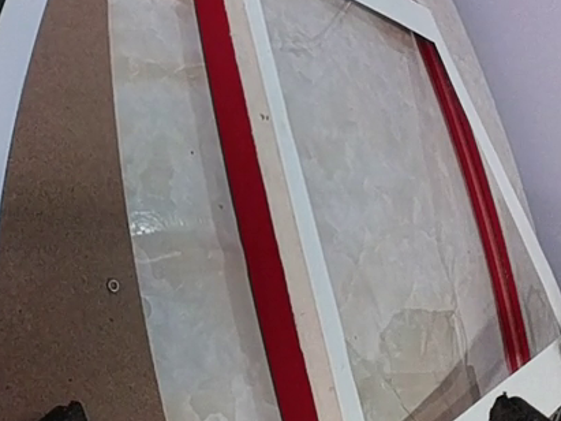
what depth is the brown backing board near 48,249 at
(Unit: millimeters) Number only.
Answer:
140
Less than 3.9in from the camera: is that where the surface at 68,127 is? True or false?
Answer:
false
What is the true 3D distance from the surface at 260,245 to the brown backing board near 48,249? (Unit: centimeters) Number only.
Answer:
9.0
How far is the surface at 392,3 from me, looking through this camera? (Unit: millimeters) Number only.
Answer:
416
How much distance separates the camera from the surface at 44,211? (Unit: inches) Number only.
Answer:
5.6
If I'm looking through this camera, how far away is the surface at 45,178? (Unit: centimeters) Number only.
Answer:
14.6
